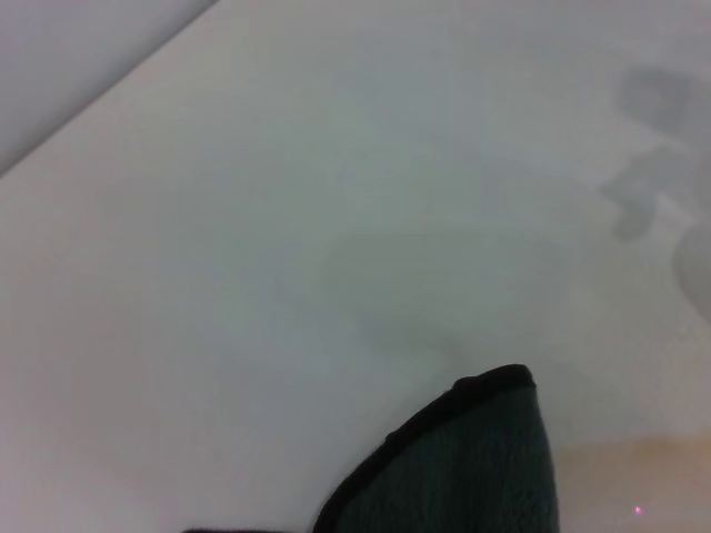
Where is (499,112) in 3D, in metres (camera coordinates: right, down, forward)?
(0.079, -0.082, 0.354)

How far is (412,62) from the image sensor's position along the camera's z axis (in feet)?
1.244

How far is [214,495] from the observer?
0.732 ft

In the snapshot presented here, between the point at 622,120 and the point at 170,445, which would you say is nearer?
the point at 170,445

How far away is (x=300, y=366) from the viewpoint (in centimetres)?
25.4

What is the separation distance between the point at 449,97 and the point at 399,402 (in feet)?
0.605

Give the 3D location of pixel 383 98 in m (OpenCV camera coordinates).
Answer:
(0.019, -0.090, 0.358)

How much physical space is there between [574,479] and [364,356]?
8.4 centimetres

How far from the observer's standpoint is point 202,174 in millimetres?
317

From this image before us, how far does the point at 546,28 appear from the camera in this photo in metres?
0.404

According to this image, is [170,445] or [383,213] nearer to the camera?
[170,445]

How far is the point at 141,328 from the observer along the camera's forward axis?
0.863 feet

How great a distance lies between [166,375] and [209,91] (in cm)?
17.0

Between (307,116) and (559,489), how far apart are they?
0.214 meters

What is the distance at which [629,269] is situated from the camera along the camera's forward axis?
0.289m

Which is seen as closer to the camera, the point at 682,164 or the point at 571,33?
the point at 682,164

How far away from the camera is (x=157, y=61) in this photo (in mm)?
371

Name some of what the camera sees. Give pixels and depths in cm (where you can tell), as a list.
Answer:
- rag [467, 468]
- faint orange tint [621, 478]: 23.1 cm
